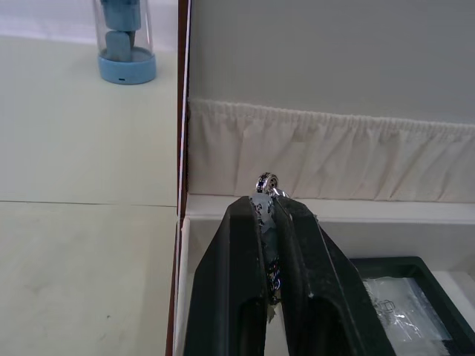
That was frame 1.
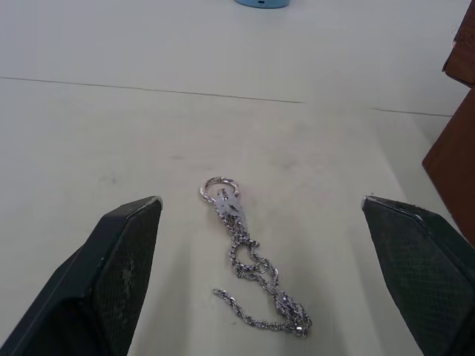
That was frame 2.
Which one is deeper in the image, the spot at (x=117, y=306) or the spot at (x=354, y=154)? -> The spot at (x=354, y=154).
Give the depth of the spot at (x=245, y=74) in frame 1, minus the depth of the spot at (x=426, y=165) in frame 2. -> -25 mm.
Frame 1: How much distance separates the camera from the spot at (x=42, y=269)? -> About 192 mm.
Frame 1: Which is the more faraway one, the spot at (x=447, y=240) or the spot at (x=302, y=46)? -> The spot at (x=447, y=240).
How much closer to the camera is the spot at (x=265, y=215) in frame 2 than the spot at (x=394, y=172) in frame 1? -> 44 mm.
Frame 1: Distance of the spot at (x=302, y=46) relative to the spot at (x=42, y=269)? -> About 210 mm.
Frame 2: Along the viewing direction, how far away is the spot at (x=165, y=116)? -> About 201 mm.
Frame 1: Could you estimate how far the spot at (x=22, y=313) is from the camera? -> About 169 mm.
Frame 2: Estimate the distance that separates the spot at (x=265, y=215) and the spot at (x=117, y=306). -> About 89 mm.
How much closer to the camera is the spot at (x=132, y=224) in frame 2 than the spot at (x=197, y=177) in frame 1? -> 99 mm.
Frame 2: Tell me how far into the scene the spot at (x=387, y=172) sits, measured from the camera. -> About 169 mm.
